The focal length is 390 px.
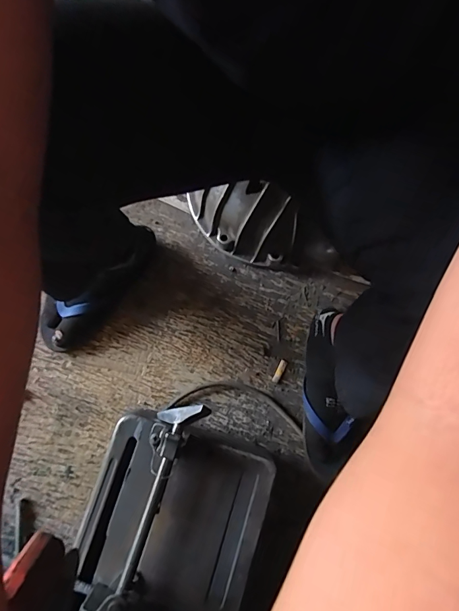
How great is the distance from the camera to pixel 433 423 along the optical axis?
0.442 feet

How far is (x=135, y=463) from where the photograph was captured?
1.875 feet

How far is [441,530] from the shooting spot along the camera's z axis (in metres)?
0.114

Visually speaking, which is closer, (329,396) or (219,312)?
(329,396)

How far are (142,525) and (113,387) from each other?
8.85 inches

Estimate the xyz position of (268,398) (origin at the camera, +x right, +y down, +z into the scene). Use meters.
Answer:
(0.068, 0.161, 0.668)

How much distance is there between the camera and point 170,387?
0.665m

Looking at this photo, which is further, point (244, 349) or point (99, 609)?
point (244, 349)

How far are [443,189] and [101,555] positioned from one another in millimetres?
625

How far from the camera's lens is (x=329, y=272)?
0.724m

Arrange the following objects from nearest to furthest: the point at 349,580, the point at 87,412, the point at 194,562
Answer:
1. the point at 349,580
2. the point at 194,562
3. the point at 87,412

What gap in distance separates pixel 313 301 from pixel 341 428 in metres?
0.224

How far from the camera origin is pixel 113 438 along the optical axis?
580 millimetres

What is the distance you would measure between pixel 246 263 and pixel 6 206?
52.6 cm

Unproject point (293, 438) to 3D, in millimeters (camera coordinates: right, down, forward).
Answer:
(108, 227, 658)

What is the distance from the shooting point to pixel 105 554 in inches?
21.46

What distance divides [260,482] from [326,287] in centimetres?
35.4

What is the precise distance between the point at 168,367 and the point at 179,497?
20.6 centimetres

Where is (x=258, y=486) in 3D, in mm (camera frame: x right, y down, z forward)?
(44, 270, 574)

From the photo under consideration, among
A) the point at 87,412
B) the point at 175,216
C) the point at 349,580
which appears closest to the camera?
the point at 349,580

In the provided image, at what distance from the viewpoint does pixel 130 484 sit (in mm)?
565

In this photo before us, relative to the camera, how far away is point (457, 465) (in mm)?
123
